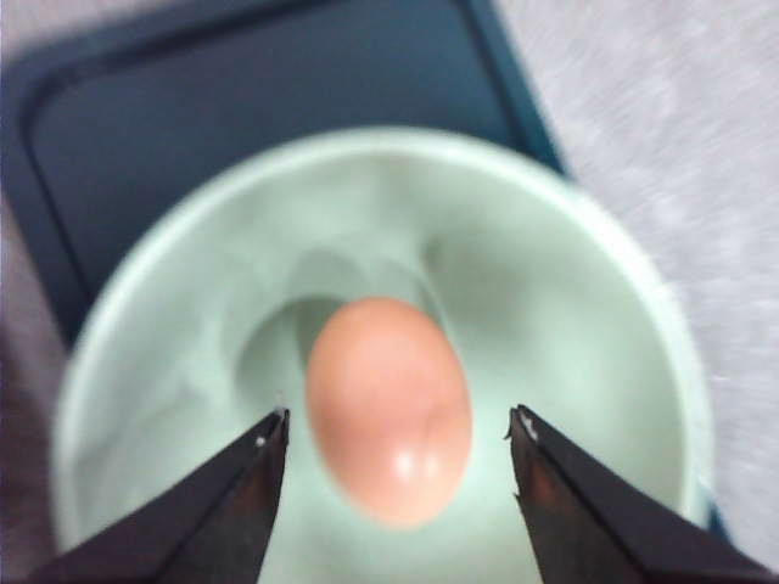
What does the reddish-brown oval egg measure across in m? The true width of the reddish-brown oval egg is 0.044 meters.
